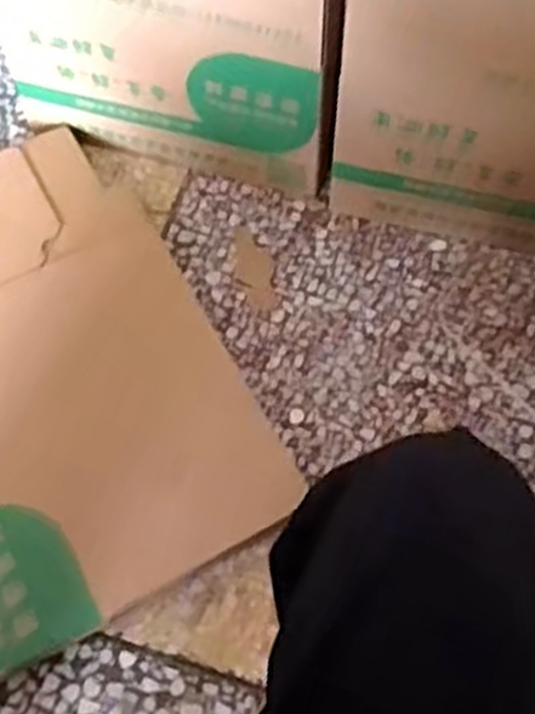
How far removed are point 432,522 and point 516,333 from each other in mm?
622

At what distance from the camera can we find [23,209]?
3.532 ft

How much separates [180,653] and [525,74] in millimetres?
614

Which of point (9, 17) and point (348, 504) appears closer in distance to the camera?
point (348, 504)

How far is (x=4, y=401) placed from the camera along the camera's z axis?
3.128 feet

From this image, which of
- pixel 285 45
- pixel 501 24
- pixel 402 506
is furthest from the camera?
pixel 285 45

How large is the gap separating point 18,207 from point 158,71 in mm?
228

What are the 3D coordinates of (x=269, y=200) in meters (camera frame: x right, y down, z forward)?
(0.003, -0.187, 1.127)

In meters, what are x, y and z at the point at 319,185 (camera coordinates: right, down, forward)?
(0.061, -0.201, 1.099)

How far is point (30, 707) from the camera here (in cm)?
87.1

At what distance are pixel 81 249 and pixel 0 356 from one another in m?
0.156

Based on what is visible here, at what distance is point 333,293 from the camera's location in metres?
1.068

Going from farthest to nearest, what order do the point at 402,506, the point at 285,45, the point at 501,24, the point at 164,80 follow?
the point at 164,80
the point at 285,45
the point at 501,24
the point at 402,506

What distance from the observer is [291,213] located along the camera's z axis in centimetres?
112.2

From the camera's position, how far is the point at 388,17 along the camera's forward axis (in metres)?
0.837

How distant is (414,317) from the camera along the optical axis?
1055mm

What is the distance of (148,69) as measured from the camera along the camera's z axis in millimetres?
1011

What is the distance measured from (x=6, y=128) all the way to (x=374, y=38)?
21.23 inches

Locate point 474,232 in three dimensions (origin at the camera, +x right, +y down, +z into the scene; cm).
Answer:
(23.7, -14.3, 108.0)

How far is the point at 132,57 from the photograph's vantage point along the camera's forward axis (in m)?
1.003

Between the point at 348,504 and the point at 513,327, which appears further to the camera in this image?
the point at 513,327

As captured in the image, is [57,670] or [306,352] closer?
[57,670]

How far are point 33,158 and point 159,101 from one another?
18.1 centimetres
